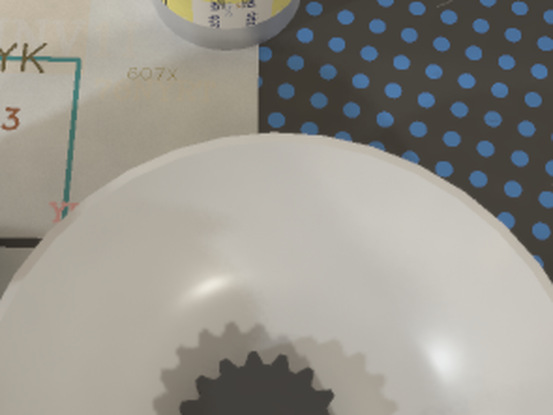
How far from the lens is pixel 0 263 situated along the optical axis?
31.0 cm

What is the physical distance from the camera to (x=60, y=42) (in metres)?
0.343

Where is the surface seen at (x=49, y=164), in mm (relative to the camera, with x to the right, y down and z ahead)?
(-81, -15, 325)

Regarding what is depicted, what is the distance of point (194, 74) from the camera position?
341 mm

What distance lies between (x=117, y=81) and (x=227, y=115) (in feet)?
0.141

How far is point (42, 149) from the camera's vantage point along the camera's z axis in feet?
1.072

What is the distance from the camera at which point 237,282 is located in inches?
11.90

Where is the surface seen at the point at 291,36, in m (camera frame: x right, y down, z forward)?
(0.006, -0.065, 0.350)

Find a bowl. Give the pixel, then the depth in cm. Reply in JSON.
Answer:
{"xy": [321, 292], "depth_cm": 30.4}

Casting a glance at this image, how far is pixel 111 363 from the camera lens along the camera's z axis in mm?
287

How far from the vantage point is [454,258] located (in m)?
0.284

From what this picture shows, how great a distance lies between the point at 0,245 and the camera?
0.313m

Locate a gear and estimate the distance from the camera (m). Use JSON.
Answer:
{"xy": [242, 412], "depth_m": 0.282}
